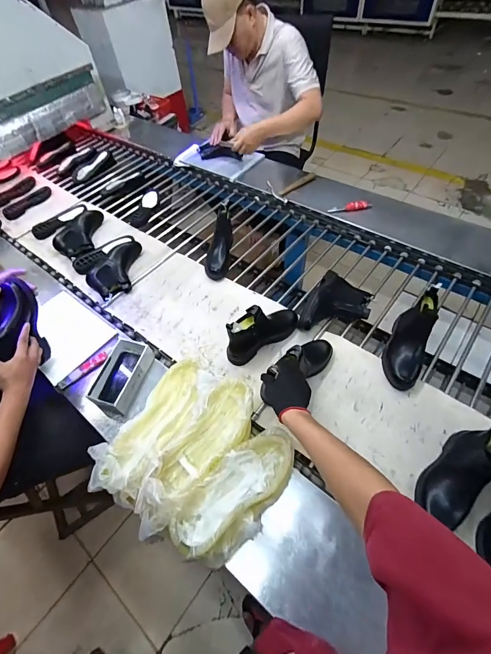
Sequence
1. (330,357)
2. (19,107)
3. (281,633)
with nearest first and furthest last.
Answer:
(281,633) → (330,357) → (19,107)

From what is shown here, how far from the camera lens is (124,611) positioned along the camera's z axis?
118.7 cm

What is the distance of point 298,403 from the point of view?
0.669 meters

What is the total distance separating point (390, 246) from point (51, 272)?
126.3cm

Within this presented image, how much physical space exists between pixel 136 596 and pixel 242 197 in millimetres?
1627

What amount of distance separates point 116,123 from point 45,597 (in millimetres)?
2358

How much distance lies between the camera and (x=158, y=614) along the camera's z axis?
3.843ft

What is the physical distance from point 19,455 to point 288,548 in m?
0.684

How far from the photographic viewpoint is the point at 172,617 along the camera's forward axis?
1.167 meters

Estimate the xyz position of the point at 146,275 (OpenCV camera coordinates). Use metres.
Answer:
(-0.360, -0.187, 1.142)

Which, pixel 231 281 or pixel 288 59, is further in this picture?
pixel 288 59

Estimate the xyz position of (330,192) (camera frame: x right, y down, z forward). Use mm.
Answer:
(352, -562, 1318)

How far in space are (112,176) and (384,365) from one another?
1.556 metres

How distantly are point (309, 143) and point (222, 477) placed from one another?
2008mm

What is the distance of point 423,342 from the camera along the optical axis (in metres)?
0.834

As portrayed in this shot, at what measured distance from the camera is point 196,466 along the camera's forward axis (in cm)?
67.3

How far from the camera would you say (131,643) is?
114.1 centimetres

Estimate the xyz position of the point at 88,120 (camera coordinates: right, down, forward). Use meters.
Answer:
(-0.931, -1.222, 1.814)

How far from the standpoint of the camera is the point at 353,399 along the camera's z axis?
840mm

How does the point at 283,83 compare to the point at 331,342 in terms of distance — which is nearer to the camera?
the point at 331,342

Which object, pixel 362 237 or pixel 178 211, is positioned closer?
pixel 362 237

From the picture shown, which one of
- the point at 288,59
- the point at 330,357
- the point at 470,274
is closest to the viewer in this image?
the point at 330,357

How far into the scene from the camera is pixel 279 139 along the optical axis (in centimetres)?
164.1
